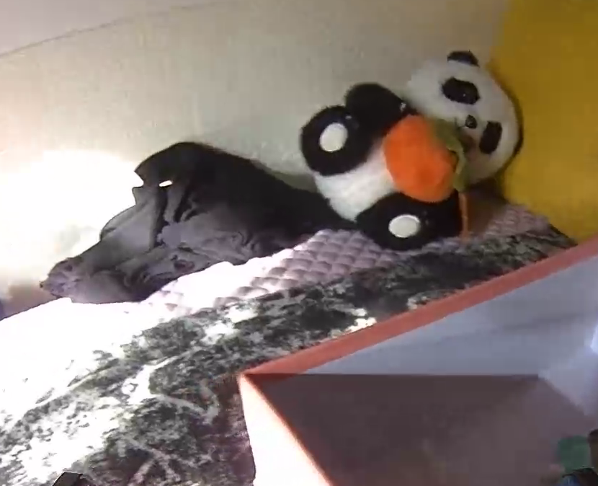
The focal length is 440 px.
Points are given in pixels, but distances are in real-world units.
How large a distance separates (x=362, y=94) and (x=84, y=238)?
407 mm

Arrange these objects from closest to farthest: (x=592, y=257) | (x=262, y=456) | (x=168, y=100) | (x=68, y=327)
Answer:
1. (x=262, y=456)
2. (x=592, y=257)
3. (x=68, y=327)
4. (x=168, y=100)

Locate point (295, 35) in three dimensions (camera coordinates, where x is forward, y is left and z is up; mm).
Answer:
(674, 8, 292)

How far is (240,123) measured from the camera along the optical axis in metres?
0.693

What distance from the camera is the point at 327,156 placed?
23.54 inches

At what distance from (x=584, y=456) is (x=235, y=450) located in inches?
10.70

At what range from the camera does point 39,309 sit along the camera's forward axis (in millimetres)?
558

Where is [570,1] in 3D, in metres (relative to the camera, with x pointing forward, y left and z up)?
(0.654, -0.413, 0.395)

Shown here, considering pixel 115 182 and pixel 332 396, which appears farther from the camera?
pixel 115 182

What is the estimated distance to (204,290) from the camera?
21.69 inches

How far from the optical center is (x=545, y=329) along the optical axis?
35.7 cm

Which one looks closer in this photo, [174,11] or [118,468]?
[118,468]

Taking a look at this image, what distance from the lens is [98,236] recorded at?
0.663 metres

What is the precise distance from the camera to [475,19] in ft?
2.555

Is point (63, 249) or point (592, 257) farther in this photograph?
point (63, 249)

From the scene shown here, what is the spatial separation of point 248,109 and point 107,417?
1.484 feet

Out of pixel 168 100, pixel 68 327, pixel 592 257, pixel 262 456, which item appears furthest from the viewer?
pixel 168 100

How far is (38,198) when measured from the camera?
60.7 cm

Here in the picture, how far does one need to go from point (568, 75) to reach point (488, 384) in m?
0.544

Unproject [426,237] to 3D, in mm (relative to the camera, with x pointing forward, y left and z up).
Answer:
(583, -148, 8)

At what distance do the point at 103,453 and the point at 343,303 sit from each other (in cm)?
27.1

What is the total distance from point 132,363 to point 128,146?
0.309 m

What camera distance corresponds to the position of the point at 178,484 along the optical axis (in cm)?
33.9
